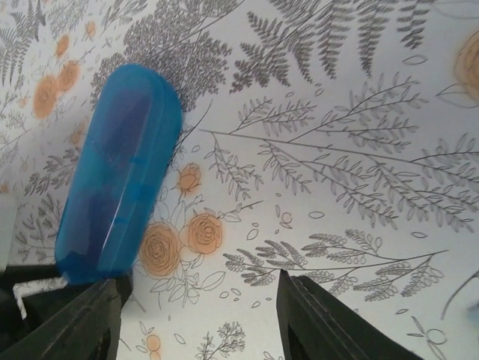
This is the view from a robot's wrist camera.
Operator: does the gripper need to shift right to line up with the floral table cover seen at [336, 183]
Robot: Yes
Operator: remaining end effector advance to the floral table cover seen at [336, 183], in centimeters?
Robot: 8.4 centimeters
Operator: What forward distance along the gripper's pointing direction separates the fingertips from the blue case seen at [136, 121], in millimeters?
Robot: 135 millimeters
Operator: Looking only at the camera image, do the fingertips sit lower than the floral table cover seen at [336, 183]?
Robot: Yes
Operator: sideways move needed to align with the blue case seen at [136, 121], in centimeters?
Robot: Left 4.6 centimeters
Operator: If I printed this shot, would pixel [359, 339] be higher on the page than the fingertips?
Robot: No
